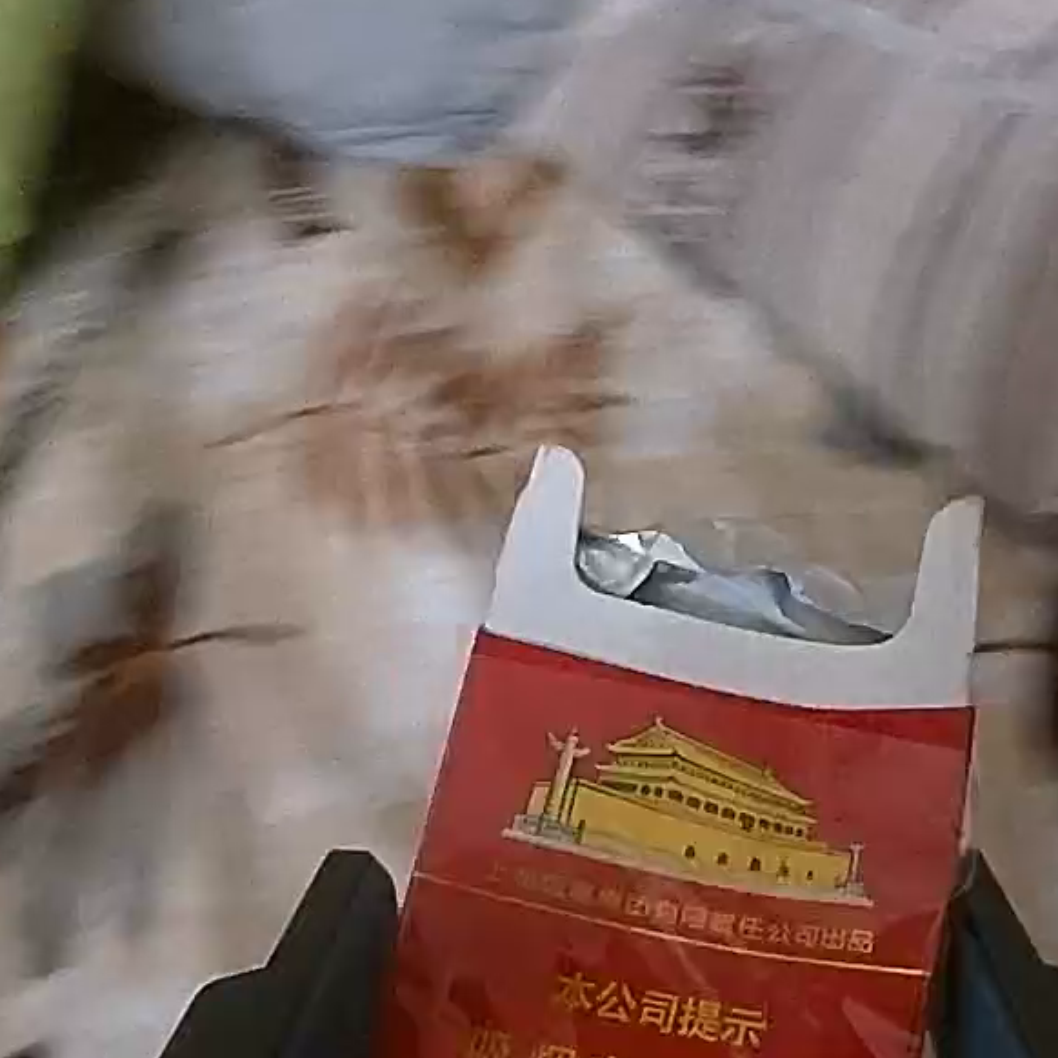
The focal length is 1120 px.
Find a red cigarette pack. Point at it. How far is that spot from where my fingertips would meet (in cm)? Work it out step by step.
Where the fingertips would meet: at (657, 876), depth ≈ 13.1 cm
Red cigarette pack: at (662, 920), depth ≈ 10.4 cm
Forward = object depth - fingertip depth = 10.4 - 13.1 = -2.7 cm
Right of the fingertips ≈ 0.1 cm
Down from the fingertips ≈ -0.3 cm
Straight-line distance = sqrt(forward^2 + right^2 + down^2) = sqrt((-2.7)^2 + 0.1^2 + (-0.3)^2) = 2.7 cm
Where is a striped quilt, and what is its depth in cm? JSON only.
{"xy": [1026, 102], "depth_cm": 31.1}
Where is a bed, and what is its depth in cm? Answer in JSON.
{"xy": [153, 648], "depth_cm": 34.7}
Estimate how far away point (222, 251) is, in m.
0.506
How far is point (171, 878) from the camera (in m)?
0.293
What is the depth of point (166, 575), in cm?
36.8
